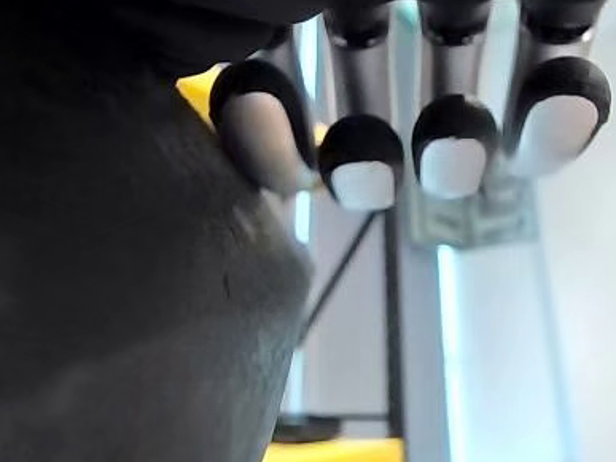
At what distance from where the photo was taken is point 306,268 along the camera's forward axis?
177mm

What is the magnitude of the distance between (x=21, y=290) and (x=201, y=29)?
47mm

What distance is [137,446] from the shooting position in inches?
3.67

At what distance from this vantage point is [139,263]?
0.094 m

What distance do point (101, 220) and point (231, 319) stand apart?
0.122 feet

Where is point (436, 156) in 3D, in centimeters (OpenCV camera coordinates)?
(3.1, -1.8, 11.2)

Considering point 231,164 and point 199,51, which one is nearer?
point 199,51

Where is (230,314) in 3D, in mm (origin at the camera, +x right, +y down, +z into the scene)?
(-17, 19, 113)

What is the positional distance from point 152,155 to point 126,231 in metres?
0.018

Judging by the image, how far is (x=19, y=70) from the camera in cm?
8.6

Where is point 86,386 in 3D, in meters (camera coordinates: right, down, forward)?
(-0.034, 0.024, 0.084)

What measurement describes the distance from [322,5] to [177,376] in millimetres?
73

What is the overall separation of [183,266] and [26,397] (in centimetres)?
3.4

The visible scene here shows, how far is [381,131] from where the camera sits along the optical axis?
11.1 cm

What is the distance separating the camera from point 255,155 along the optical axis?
0.328 feet

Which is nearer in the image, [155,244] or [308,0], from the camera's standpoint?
[308,0]

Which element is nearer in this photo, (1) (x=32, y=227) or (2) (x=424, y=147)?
(1) (x=32, y=227)

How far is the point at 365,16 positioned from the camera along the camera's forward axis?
8.7cm

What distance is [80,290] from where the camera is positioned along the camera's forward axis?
84 mm

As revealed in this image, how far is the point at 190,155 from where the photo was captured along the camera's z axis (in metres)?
0.113

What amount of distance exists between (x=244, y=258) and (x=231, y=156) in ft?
0.089
